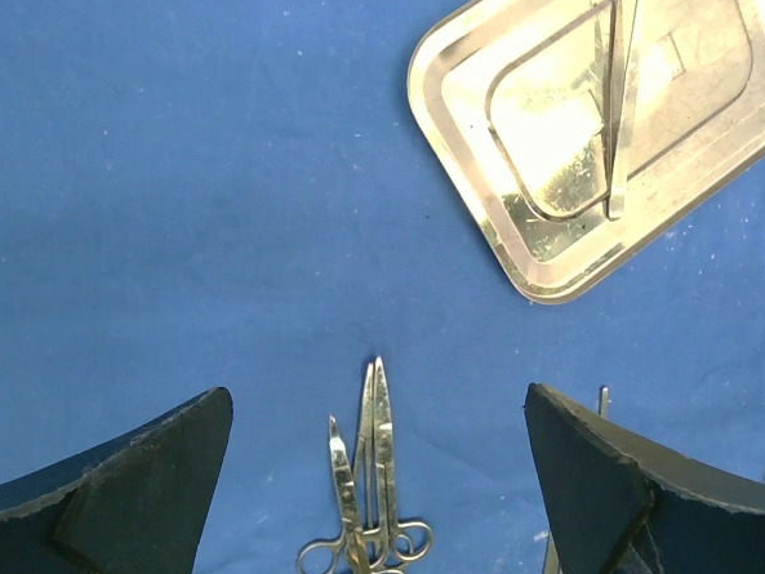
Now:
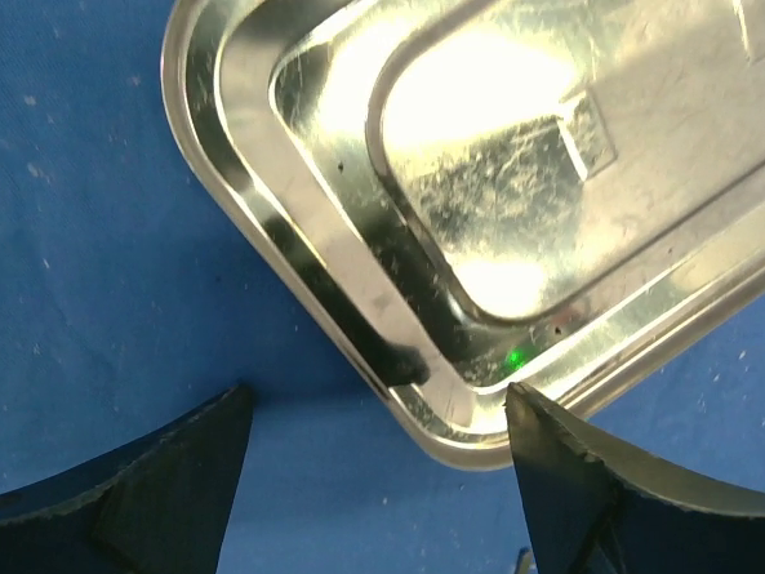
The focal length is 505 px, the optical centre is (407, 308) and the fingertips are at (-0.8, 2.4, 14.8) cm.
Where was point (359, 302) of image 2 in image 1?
[478, 198]
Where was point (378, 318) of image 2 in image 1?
[488, 208]
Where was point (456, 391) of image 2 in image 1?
[528, 259]
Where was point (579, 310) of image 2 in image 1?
[598, 212]
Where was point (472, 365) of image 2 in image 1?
[536, 245]
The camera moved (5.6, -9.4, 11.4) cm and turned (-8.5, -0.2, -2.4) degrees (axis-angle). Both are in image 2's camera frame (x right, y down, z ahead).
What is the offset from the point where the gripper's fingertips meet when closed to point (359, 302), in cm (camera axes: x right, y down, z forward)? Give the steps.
Match in image 1: (478, 198)
Lens distortion: small
Corrected for the turn = (478, 198) rotated by (8.5, 0.2, 2.4) degrees = (489, 120)
Parallax in y = 120 - 302 = -182 px
Pixels from centre = 120 - 308 = -188 px
Depth = (focal length * move down - pixels from centre * move ahead) / parallax = (505 * (-9.4) - (-188) * 11.4) / (-182) = (-4747 - (-2143.2)) / (-182) = -2603.8 / (-182) = 14.3 cm
Right of the camera = (x - centre x) * depth / focal length = (359 - 407) * 14.3 / 505 = -1.4 cm
Down from the camera = (y - centre y) * depth / focal length = (302 - 308) * 14.3 / 505 = -0.2 cm
Offset = (right, down, depth) - fingertips = (-1.4, -0.2, 14.3) - (-0.8, 2.4, 14.8) = (-0.6, -2.6, -0.5) cm
Would the fingertips close on that exact spot? no
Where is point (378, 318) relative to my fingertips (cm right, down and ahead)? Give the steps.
Match in image 1: (488, 208)
Lens distortion: small
Corrected for the turn = (488, 208) rotated by (8.5, 0.2, 2.4) degrees = (499, 131)
Parallax in y = 131 - 318 = -187 px
Pixels from centre = 131 - 308 = -177 px
Depth = (focal length * move down - pixels from centre * move ahead) / parallax = (505 * (-9.4) - (-177) * 11.4) / (-187) = (-4747 - (-2017.8)) / (-187) = -2729.2 / (-187) = 14.6 cm
Right of the camera = (x - centre x) * depth / focal length = (378 - 407) * 14.6 / 505 = -0.8 cm
Down from the camera = (y - centre y) * depth / focal length = (318 - 308) * 14.6 / 505 = 0.3 cm
Offset = (right, down, depth) - fingertips = (-0.8, 0.3, 14.6) - (-0.8, 2.4, 14.8) = (0.0, -2.1, -0.2) cm
Would the fingertips close on that exact spot? maybe
